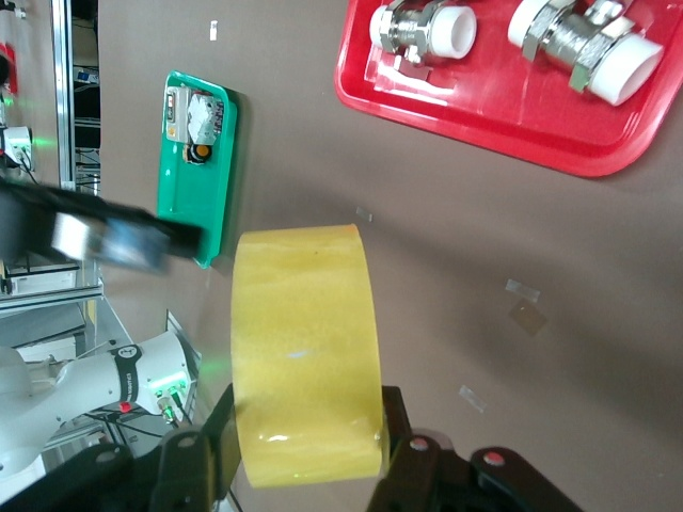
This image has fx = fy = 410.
To place the tape at the green tray at (x=193, y=191), the robot would have to move it horizontally to the left in the image.
Camera depth of the green tray at (x=193, y=191) relative to the tape: farther.
The green tray at (x=193, y=191) is the target; the vertical direction the tape needs to travel in the image is up.
